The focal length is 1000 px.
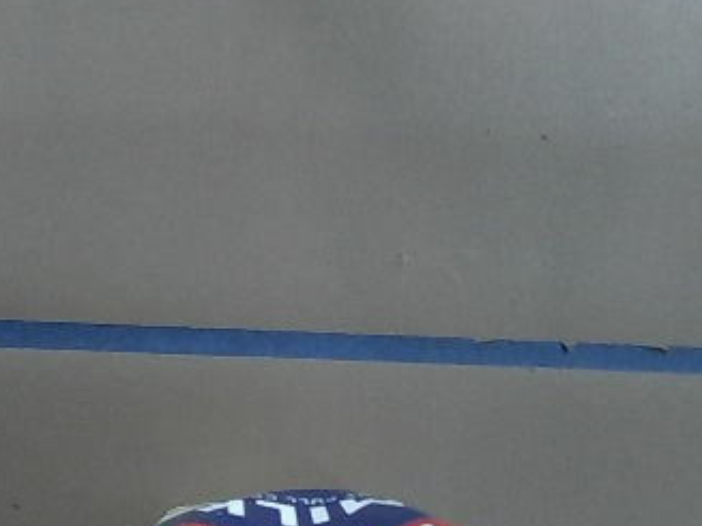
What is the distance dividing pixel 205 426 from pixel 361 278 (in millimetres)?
78

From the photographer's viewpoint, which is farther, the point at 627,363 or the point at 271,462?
the point at 627,363

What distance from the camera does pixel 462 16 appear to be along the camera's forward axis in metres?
0.39

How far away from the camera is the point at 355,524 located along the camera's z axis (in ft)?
0.67

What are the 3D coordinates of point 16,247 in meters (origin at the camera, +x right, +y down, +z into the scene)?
(-0.120, -0.006, 0.350)

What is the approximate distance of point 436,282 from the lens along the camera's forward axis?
1.202 ft

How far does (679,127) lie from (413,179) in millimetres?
103

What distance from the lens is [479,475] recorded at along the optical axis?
0.35m

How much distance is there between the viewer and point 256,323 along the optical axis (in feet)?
1.17

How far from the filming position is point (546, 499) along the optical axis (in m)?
0.36

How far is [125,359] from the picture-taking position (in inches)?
13.68

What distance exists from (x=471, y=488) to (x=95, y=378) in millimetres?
138

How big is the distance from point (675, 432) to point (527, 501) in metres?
0.06

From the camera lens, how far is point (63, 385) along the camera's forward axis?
343mm

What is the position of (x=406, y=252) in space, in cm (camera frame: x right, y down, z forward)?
(2.0, -0.4, 36.7)

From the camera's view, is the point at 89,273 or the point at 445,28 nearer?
the point at 89,273

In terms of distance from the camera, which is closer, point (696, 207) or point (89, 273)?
point (89, 273)

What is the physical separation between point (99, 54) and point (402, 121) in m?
0.12

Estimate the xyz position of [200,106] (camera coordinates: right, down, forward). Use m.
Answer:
(-0.056, -0.058, 0.368)

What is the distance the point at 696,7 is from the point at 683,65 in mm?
24

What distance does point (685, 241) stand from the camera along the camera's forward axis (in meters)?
0.38
